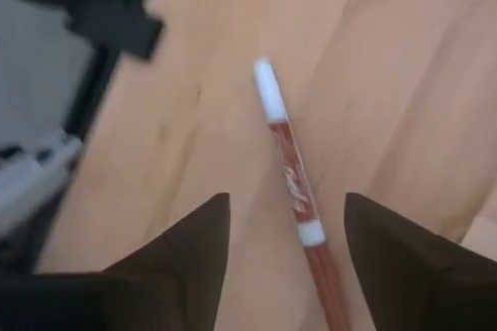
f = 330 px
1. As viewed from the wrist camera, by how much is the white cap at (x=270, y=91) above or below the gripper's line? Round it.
0.03 meters up
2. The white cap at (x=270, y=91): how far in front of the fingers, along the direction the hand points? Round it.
roughly 0.07 meters
